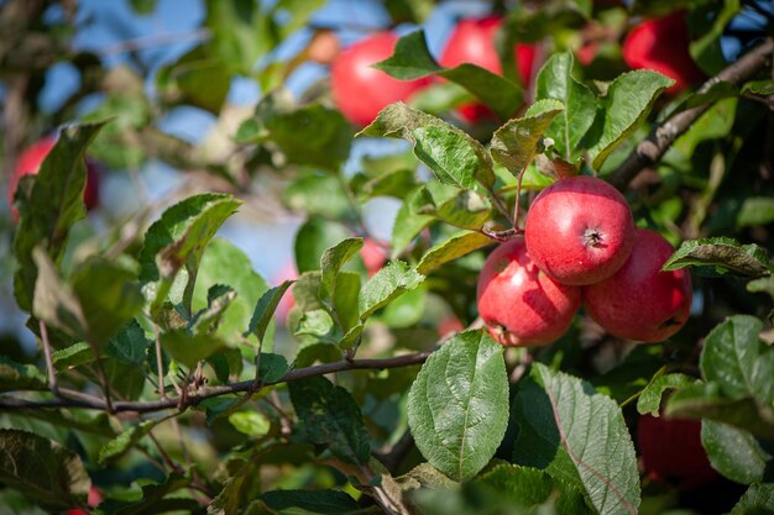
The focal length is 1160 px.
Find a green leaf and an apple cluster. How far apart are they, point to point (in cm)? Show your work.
Green leaf: pixel (51, 208), depth ≈ 63.0 cm
Apple cluster: pixel (581, 272), depth ≈ 65.6 cm
Offset across the image ≈ 29.5 cm
Depth offset = 65.6 − 63.0 = 2.6 cm
Straight-line distance = √(offset across the image² + depth offset²) = √(29.5² + 2.6²) = 29.6 cm
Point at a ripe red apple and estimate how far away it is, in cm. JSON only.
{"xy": [642, 294], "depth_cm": 67.7}
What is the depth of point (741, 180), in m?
0.898
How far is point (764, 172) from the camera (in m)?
0.875
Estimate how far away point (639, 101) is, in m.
0.683
